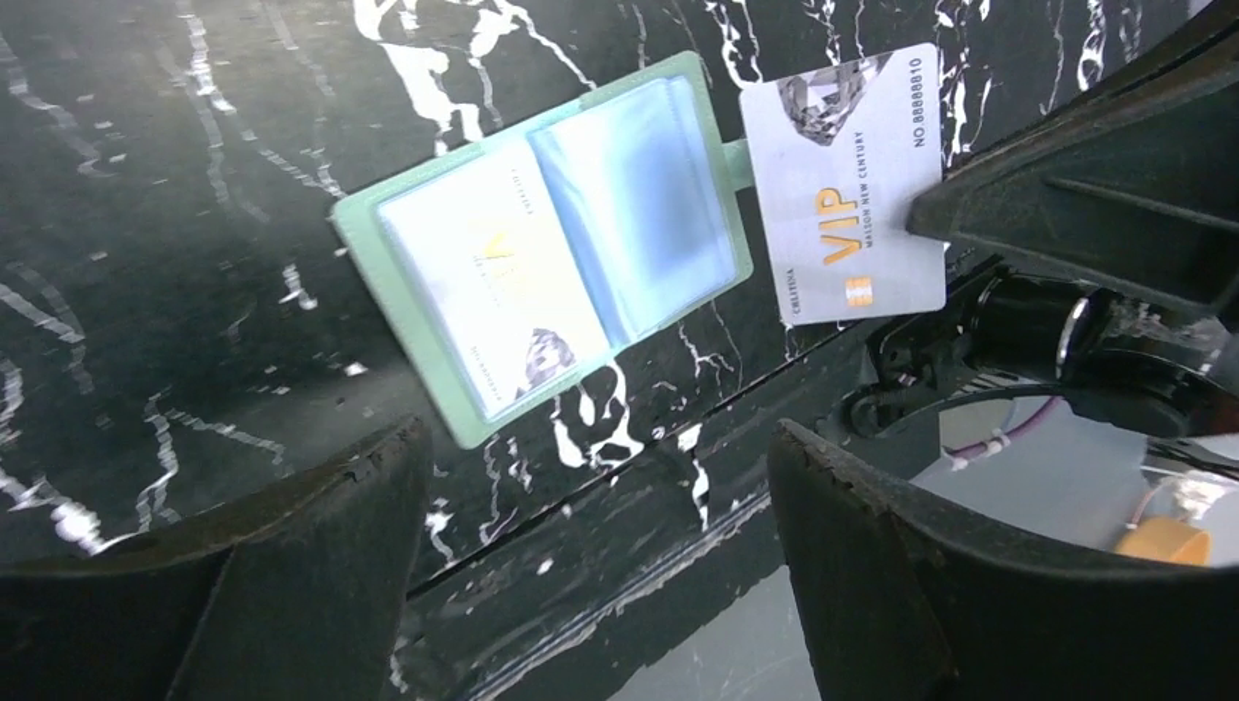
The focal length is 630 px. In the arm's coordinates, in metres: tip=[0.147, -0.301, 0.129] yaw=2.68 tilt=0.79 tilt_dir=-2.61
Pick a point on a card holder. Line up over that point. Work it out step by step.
Card holder: at (548, 241)
Going straight down, the gripper lands at: (464, 342)
Gap right in the image ≈ 0.035 m
Gap up in the image ≈ 0.037 m
Image right, in the arm's axes = (cos(yaw), sin(yaw)) = (cos(2.68), sin(2.68)) = (-0.895, 0.445)
Image up, in the arm's axes = (-sin(yaw), cos(yaw)) = (-0.445, -0.895)
Move = gap right × image right + gap up × image up = 0.035 × (-0.895, 0.445) + 0.037 × (-0.445, -0.895) = (-0.048, -0.018) m
Goal = tip + move = (0.147, -0.301) + (-0.048, -0.018) = (0.099, -0.319) m
Length of the move = √((-0.048)² + (-0.018)²) = 0.051 m
Lined up to begin with (within 0.02 m)? 0.051 ≥ 0.02, so no
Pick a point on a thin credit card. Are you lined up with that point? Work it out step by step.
Thin credit card: at (845, 120)
Going straight down, the gripper lands at: (464, 342)
Gap right in the image ≈ 0.089 m
Gap up in the image ≈ 0.077 m
Image right, in the arm's axes = (cos(yaw), sin(yaw)) = (cos(2.68), sin(2.68)) = (-0.895, 0.445)
Image up, in the arm's axes = (-sin(yaw), cos(yaw)) = (-0.445, -0.895)
Move = gap right × image right + gap up × image up = 0.089 × (-0.895, 0.445) + 0.077 × (-0.445, -0.895) = (-0.114, -0.029) m
Goal = tip + move = (0.147, -0.301) + (-0.114, -0.029) = (0.033, -0.330) m
Length of the move = √((-0.114)² + (-0.029)²) = 0.118 m
Lined up (within 0.02 m)? 0.118 ≥ 0.02, so no
